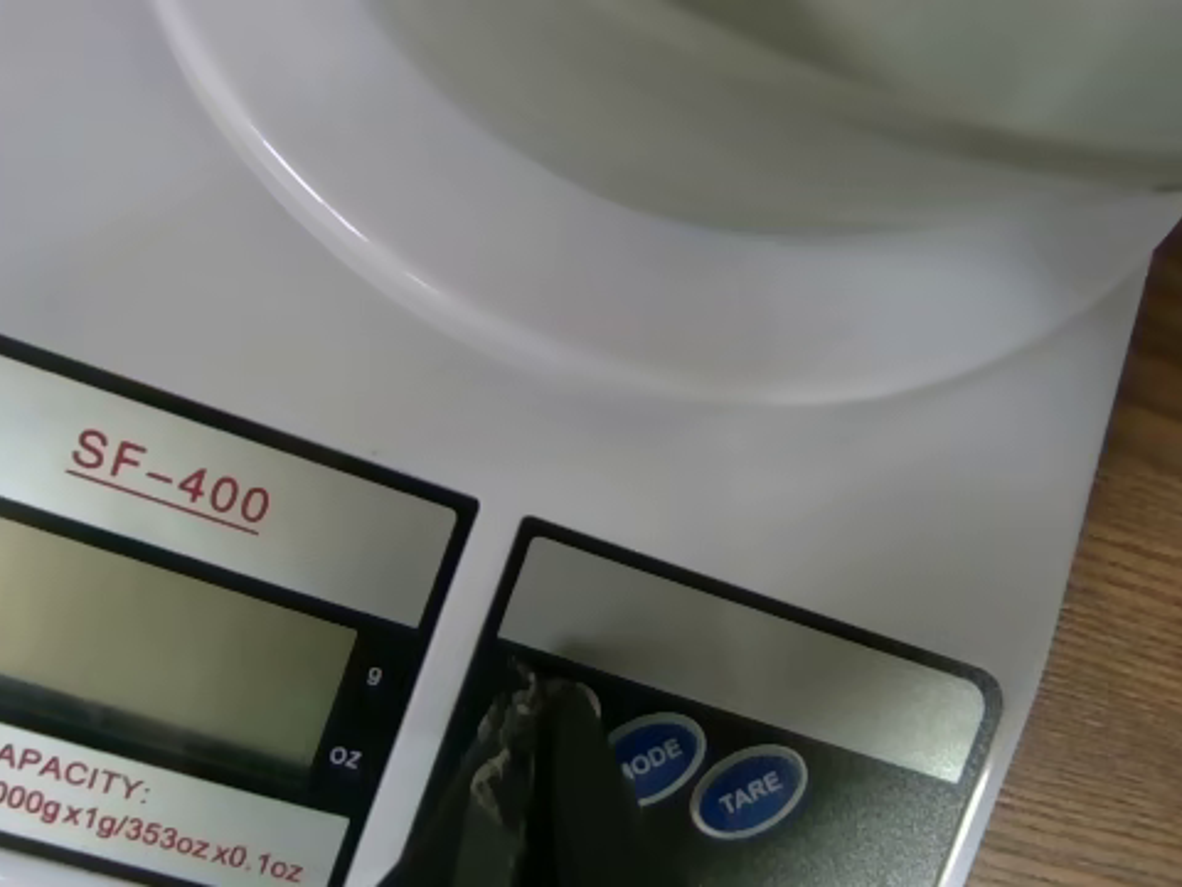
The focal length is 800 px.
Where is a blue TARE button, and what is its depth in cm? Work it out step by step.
Location: (747, 794)
Edges: (696, 827), (801, 757)
Size in pixels = √((801 − 696)² + (827 − 757)²) = 126 px
Real size ≈ 1.6 cm
Distance = focal length × real size ÷ size in pixels = 800 × 1.6 ÷ 126 = 10.2 cm
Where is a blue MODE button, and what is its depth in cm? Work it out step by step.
Location: (648, 750)
Edges: (645, 716), (680, 787)
Size in pixels = √((680 − 645)² + (787 − 716)²) = 79 px
Real size ≈ 1.0 cm
Distance = focal length × real size ÷ size in pixels = 800 × 1.0 ÷ 79 = 10.1 cm
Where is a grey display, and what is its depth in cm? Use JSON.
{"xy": [114, 617], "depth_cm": 9.2}
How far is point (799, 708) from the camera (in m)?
0.102
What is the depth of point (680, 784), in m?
0.101
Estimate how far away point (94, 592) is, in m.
0.092
